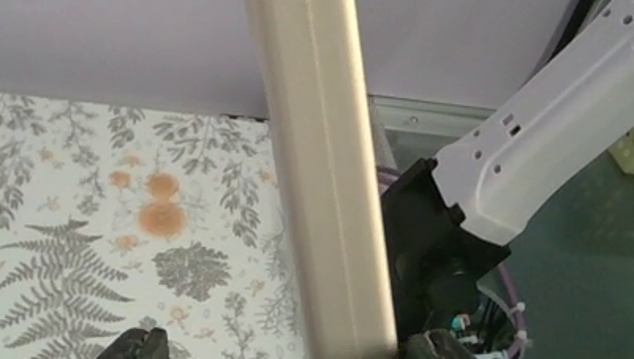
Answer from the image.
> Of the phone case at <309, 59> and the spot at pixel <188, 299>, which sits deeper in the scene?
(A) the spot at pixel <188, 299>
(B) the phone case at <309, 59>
(A)
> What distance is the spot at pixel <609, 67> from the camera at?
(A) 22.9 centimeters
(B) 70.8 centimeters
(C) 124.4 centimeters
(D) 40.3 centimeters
(D)
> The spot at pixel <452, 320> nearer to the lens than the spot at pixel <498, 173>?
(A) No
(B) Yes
(A)
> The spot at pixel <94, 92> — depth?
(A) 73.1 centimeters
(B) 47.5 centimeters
(A)
